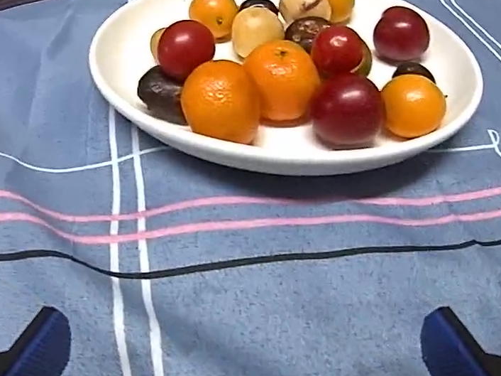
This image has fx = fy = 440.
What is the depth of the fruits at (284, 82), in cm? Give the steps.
Physical size ≈ 4.7 cm
Edges: (271, 41), (298, 122)
Size in pixels = √((298 − 271)² + (122 − 41)²) = 85 px
Distance from the camera = focal length × physical size / size in pixels = 440 × 4.7 / 85 = 24.3 cm
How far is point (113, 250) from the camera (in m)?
0.19
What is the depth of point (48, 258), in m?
0.17
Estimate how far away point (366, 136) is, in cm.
21.4
